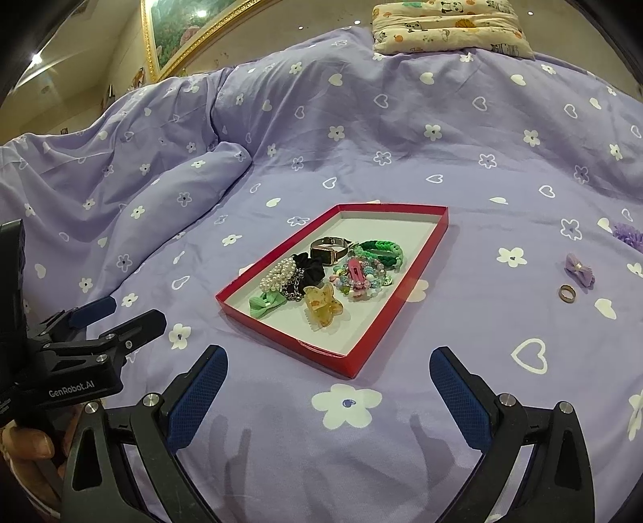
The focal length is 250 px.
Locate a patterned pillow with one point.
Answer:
[449,26]

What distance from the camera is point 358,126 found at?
52.3 cm

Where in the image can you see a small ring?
(567, 292)

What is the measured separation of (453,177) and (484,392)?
0.466 meters

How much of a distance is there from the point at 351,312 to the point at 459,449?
0.550ft

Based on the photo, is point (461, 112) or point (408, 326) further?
point (461, 112)

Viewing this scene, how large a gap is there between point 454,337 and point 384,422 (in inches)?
3.99

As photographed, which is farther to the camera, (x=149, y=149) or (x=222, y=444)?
(x=149, y=149)

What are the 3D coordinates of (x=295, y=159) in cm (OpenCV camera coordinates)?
(-8.7, -32.4, 62.8)

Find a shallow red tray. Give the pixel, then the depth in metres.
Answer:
[377,335], 0.197 metres

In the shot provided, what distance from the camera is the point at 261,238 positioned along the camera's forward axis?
44.4 cm

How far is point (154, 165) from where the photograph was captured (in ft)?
2.060

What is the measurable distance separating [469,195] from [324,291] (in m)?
0.322

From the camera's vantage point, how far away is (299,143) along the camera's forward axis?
611mm

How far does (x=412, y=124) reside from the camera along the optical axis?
0.467 m

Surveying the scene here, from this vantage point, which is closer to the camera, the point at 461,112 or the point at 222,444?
the point at 222,444

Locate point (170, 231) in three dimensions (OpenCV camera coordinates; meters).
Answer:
(-0.424, -0.122, 0.568)

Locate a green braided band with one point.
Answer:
(382,250)

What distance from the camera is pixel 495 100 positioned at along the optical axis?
35.7cm

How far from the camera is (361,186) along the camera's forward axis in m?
0.499

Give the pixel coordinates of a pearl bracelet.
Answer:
[279,274]

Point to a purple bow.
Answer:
[579,269]

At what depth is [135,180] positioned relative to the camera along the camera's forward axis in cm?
57.3
